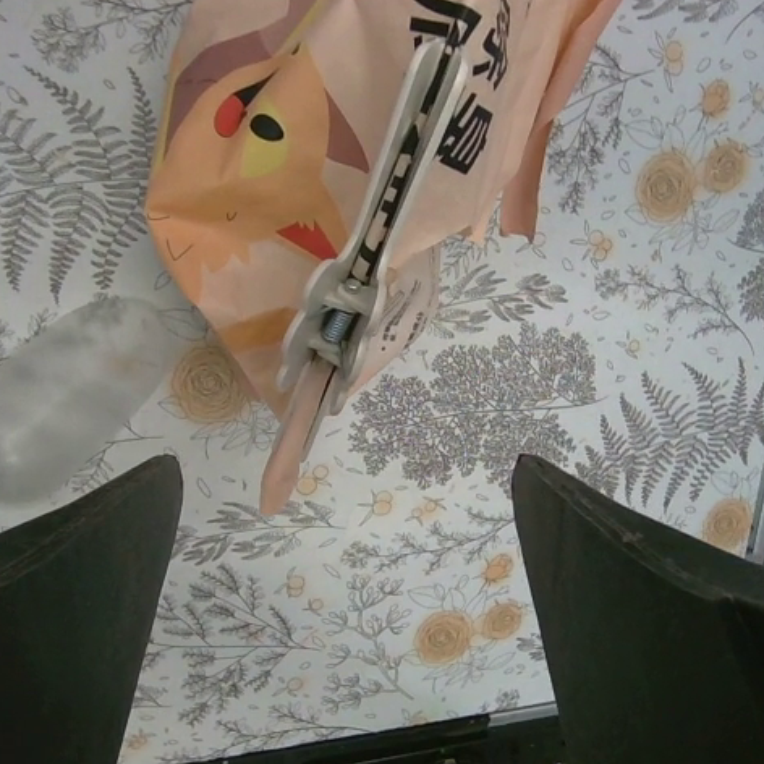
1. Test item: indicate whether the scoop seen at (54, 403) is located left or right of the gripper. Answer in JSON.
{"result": "left"}
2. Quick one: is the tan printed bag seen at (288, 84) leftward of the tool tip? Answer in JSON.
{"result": true}
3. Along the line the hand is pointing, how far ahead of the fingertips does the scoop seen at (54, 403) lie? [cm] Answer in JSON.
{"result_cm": 11.3}
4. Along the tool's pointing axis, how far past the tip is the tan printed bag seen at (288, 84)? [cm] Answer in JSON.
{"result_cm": 11.0}
